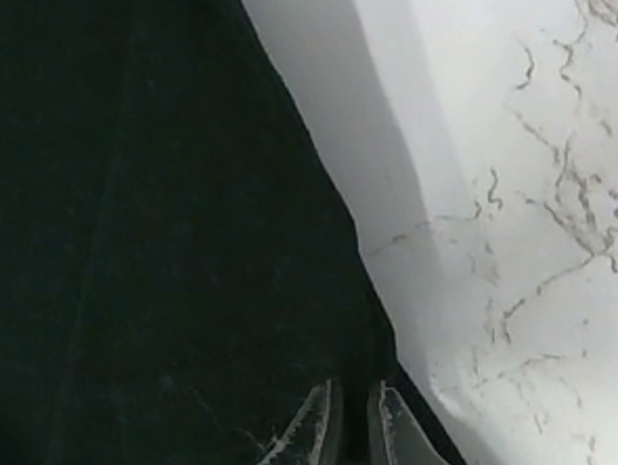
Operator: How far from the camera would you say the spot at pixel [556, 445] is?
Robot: 6.2 inches
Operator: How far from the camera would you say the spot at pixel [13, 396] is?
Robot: 7.5 inches
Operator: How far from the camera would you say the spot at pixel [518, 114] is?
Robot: 5.8 inches
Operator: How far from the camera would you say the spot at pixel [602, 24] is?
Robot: 5.5 inches
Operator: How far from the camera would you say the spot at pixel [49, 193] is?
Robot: 7.0 inches
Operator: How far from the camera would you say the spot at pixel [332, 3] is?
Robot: 6.1 inches
